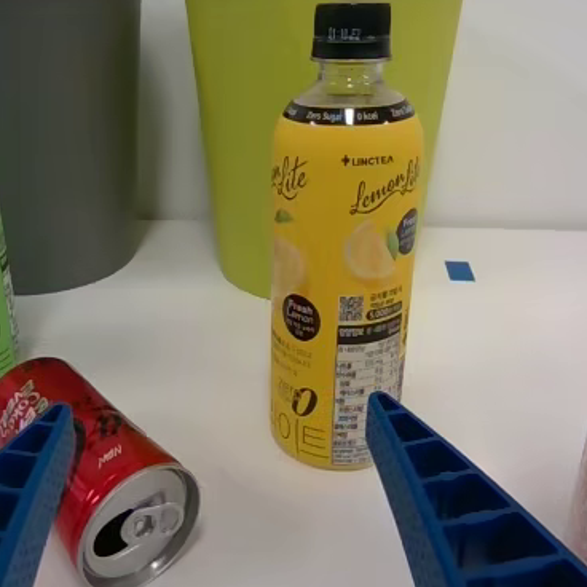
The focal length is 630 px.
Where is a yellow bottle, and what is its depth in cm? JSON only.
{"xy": [346, 171], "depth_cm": 24.1}
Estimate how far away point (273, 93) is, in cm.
40.0
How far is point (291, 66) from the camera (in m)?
0.386
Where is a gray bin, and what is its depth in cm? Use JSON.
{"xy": [56, 85], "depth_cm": 42.6}
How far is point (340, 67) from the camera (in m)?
0.248
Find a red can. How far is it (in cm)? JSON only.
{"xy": [120, 508], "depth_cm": 22.6}
